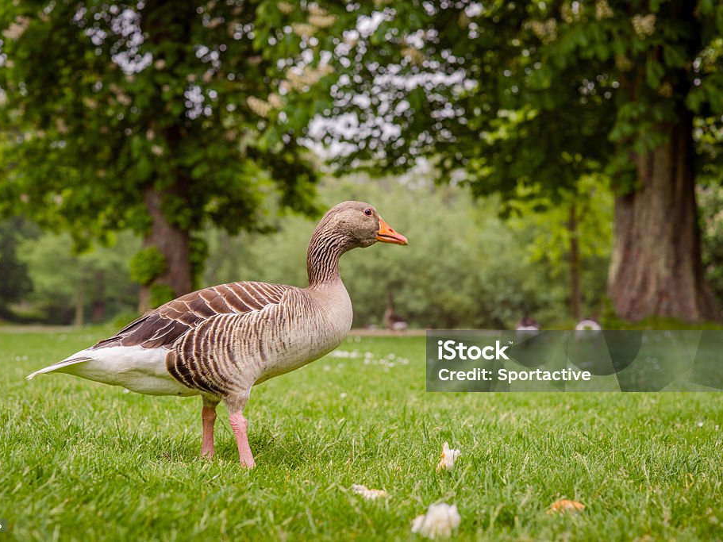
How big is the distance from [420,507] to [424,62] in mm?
11813

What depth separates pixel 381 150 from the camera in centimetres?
1523

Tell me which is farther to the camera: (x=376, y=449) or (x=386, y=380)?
(x=386, y=380)

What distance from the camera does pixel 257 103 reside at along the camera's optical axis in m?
11.3

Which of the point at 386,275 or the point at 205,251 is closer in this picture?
the point at 205,251

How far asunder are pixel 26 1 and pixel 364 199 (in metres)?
21.5

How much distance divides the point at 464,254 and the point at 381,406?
1141 inches

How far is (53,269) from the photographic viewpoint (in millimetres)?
38425

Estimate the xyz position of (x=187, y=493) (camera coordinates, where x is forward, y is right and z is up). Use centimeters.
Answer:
(277, -73, -93)

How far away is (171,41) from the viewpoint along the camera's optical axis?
551 inches

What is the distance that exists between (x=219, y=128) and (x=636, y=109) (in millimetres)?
8393

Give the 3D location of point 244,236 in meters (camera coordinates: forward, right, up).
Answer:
(44.68, -7.90, 2.35)

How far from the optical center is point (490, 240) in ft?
109

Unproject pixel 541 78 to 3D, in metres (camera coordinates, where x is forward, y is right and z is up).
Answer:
(9.78, 2.62, 2.81)

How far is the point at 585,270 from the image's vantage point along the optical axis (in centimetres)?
3044

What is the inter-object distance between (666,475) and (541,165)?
10840 mm

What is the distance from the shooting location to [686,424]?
16.3 feet

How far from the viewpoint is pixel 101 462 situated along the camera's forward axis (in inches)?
125

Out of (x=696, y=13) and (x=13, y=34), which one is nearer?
(x=696, y=13)

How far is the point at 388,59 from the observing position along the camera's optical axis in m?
11.5

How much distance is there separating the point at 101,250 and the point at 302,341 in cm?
3726

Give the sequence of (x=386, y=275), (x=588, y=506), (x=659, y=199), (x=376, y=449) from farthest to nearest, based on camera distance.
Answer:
(x=386, y=275)
(x=659, y=199)
(x=376, y=449)
(x=588, y=506)

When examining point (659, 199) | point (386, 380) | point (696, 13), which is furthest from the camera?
point (659, 199)
